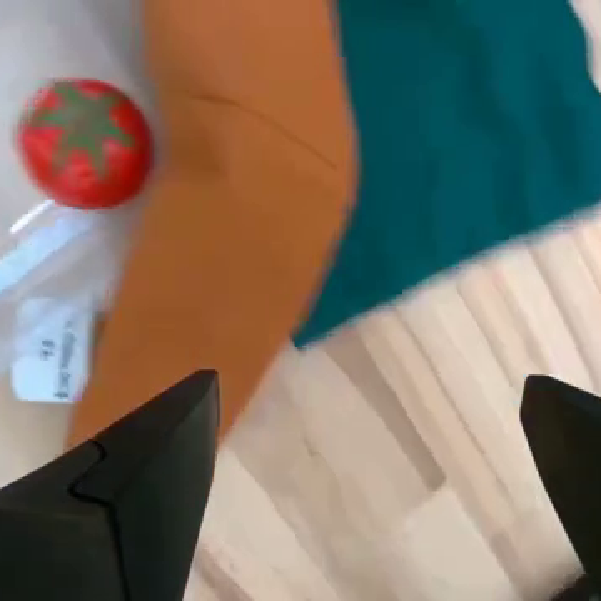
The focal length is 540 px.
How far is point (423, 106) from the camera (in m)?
0.296
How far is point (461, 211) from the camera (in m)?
0.308
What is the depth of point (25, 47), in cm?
25.3
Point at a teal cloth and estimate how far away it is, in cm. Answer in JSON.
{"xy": [486, 126], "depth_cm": 30.4}
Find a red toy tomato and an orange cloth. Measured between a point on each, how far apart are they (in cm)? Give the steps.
Red toy tomato: pixel (85, 149), depth ≈ 21.7 cm
Orange cloth: pixel (249, 189), depth ≈ 19.9 cm
Offset in the image plane ≈ 7.1 cm
Depth offset = 21.7 - 19.9 = 1.8 cm
Total distance = sqrt(offset in the image plane^2 + depth offset^2) = sqrt(7.1^2 + 1.8^2) = 7.3 cm
